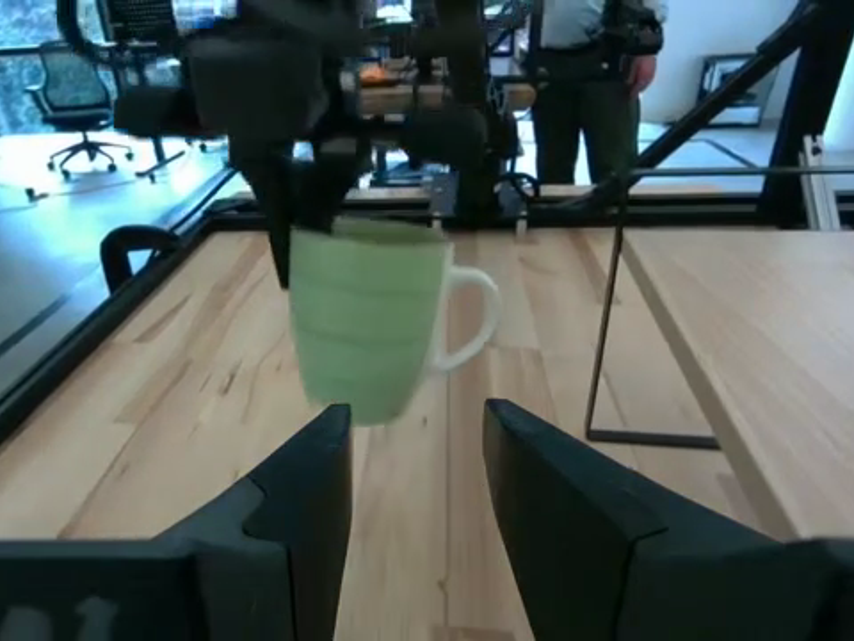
I need to know whether the green mug at (365, 330) is less than 3in from the hand's fingertips. No
